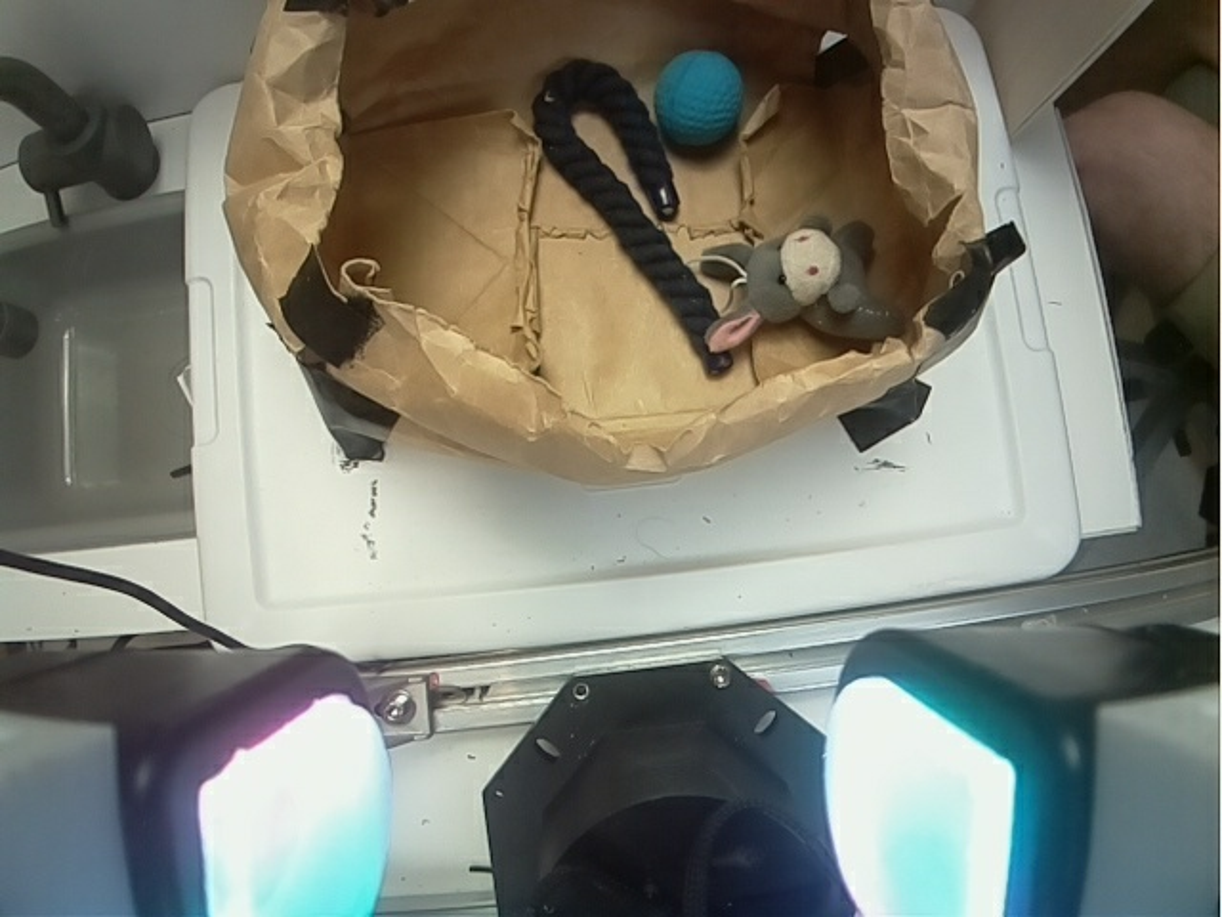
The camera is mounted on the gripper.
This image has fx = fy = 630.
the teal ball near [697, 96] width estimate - 3.8 cm
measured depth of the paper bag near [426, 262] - 29.3 cm
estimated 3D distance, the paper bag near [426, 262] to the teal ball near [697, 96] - 14.3 cm
